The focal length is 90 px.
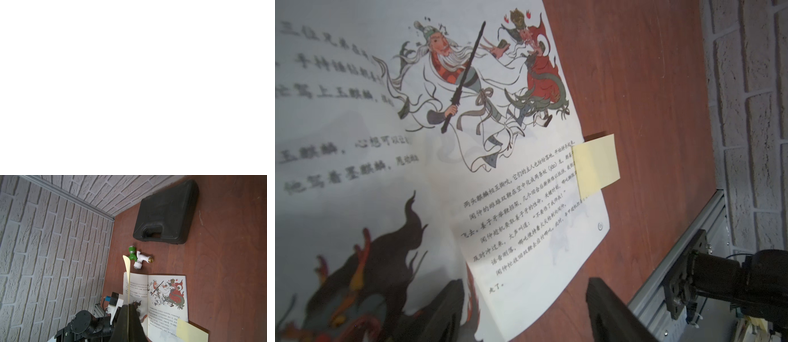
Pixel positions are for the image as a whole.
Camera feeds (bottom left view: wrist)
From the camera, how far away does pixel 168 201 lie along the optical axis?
32.8 cm

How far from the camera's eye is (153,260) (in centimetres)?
42.6

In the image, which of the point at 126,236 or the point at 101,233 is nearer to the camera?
the point at 126,236

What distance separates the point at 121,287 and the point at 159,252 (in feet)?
1.07

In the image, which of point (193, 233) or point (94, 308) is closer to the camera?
point (193, 233)

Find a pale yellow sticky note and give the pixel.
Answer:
[127, 267]

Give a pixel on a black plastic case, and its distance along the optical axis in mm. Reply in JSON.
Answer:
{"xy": [166, 212], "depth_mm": 330}

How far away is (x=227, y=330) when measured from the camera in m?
0.23

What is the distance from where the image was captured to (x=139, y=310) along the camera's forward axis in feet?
1.35

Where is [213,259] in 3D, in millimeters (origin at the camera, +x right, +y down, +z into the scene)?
(239, 7, 266)

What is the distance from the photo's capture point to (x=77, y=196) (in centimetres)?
68.0

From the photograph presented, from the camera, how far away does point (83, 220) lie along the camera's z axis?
73.7 centimetres

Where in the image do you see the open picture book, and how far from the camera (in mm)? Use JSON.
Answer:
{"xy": [166, 287], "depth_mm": 358}

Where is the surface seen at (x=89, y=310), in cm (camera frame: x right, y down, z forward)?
(-33.6, 42.1, 79.5)

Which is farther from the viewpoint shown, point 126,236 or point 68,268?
point 68,268

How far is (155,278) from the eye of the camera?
402 mm

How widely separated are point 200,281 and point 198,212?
0.21 metres

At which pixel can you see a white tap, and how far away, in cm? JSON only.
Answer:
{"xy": [142, 258], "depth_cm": 45.4}

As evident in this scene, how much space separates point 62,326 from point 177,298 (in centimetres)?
81.1

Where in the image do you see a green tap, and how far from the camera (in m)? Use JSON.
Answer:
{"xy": [132, 253], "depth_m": 0.513}

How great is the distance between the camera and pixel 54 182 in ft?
1.88

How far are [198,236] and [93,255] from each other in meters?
0.73
